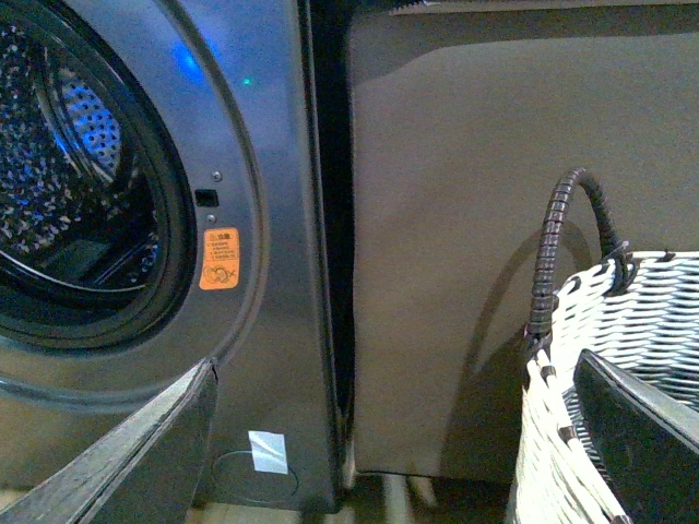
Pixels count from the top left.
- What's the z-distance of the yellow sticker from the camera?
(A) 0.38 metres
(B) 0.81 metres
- A
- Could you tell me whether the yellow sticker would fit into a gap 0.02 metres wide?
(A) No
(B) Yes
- A
